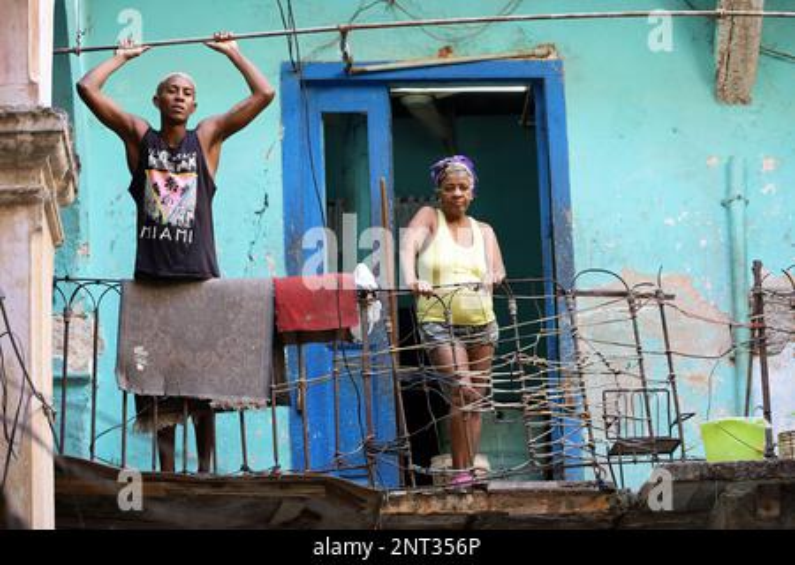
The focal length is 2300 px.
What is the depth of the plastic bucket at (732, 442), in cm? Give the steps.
Opposite edges: (700, 436), (766, 436)
Real size: about 34.1 cm
Apparent size = 766 - 700 = 66 px
Depth = focal length * real size / apparent size = 2300 * 34.1 / 66 = 1188.3 cm
